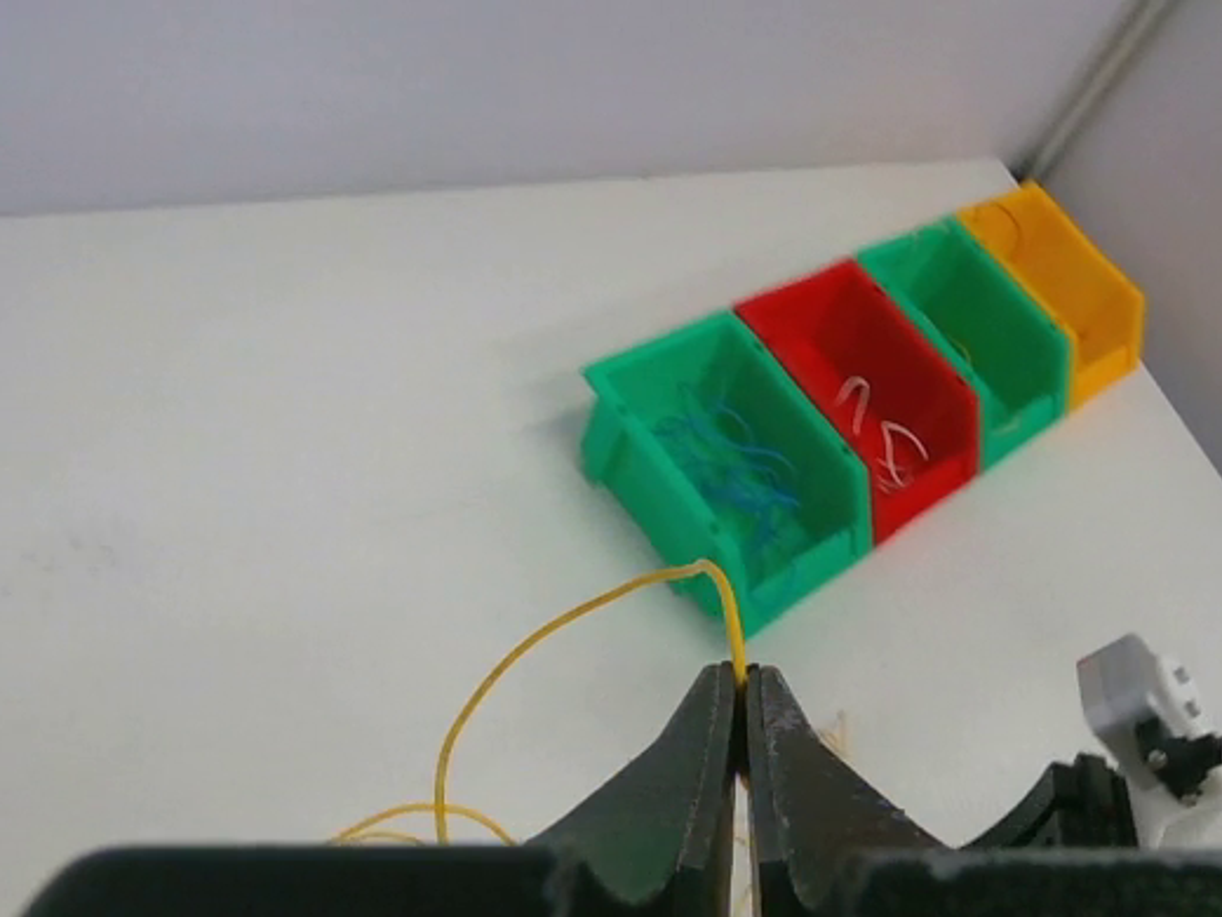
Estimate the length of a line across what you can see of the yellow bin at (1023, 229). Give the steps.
True size ≈ 18.3 cm
Edges: (1012, 192), (1120, 377)
Size in the image = √((1120 - 1012)² + (377 - 192)²) = 214 px
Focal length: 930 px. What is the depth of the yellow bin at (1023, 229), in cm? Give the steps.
Distance from the camera = focal length × true size / size in the image = 930 × 18.3 / 214 = 79.5 cm
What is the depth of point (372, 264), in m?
0.609
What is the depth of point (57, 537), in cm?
46.8
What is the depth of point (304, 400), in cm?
54.9
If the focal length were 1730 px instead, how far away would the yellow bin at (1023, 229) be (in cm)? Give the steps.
Distance from the camera = focal length × true size / size in the image = 1730 × 18.3 / 214 = 147.9 cm
